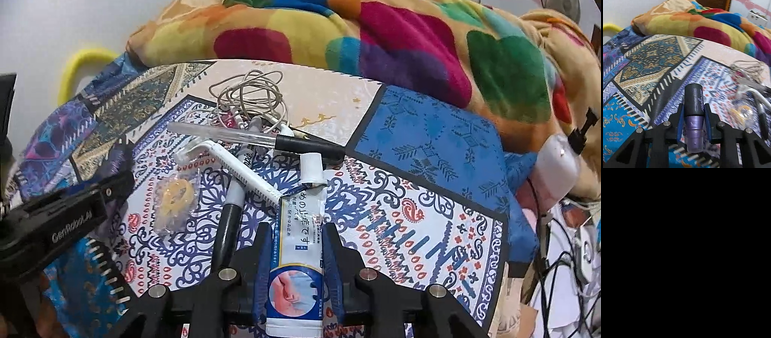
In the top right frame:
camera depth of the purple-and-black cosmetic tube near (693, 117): 10.3 centimeters
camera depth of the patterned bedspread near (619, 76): 16.9 centimeters
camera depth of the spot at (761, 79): 16.4 centimeters
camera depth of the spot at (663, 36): 28.0 centimeters
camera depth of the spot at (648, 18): 34.7 centimeters
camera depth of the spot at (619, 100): 13.4 centimeters
